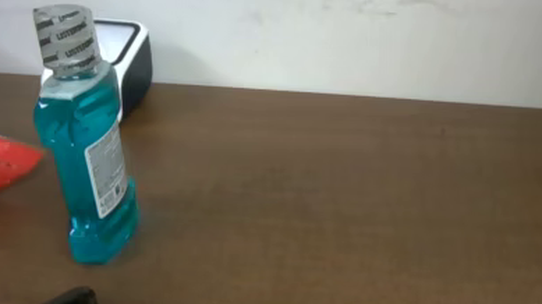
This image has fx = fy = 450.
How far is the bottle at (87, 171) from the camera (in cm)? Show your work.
True span ≈ 17.7 cm
Opposite edges: (60, 6), (102, 262)
Span in the image = sqrt((102 - 60)^2 + (262 - 6)^2) = 259 px
Depth = focal length * true span / span in the image = 450 * 17.7 / 259 = 30.8 cm
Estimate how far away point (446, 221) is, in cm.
40.0
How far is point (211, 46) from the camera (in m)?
0.609
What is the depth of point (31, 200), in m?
0.390
